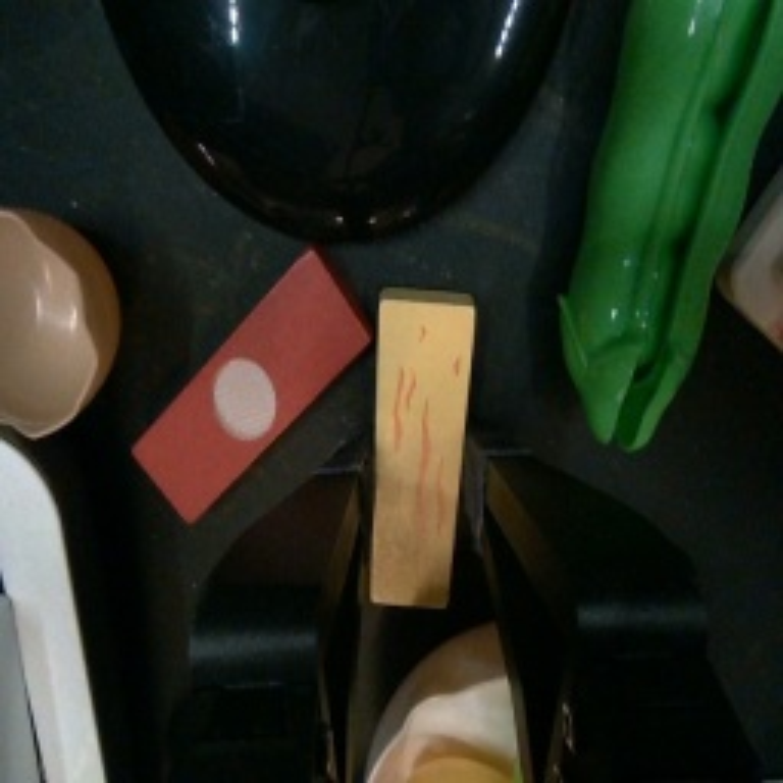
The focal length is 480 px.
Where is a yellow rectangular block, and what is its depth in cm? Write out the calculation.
Position in the image: (426, 337)
Edge pixels: (376, 445), (461, 450)
Size in pixels = √((461 - 376)² + (450 - 445)²) = 85 px
Actual size ≈ 2.4 cm
Distance from the camera = focal length · actual size / size in pixels = 480 · 2.4 / 85 = 13.6 cm
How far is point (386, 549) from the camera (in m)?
0.140
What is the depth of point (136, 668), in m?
0.185
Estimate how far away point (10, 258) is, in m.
0.125
